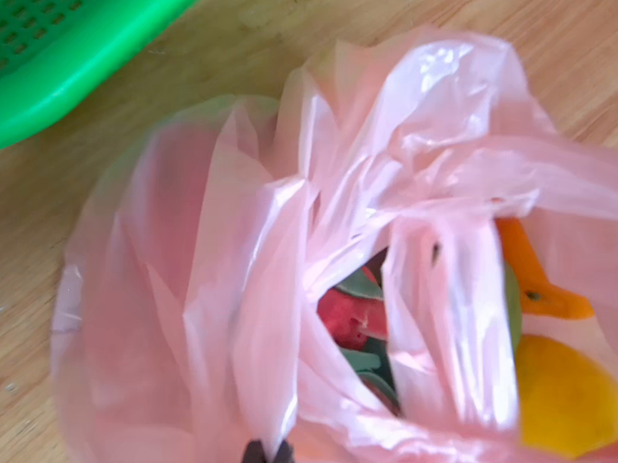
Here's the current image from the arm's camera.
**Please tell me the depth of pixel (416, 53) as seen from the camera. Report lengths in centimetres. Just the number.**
12.7

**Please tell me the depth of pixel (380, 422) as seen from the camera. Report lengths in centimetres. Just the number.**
9.9

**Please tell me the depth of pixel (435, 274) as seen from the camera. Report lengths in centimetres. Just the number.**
12.4

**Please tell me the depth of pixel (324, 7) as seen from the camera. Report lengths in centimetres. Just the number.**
25.3

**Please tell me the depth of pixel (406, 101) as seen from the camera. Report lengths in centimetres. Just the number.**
12.7

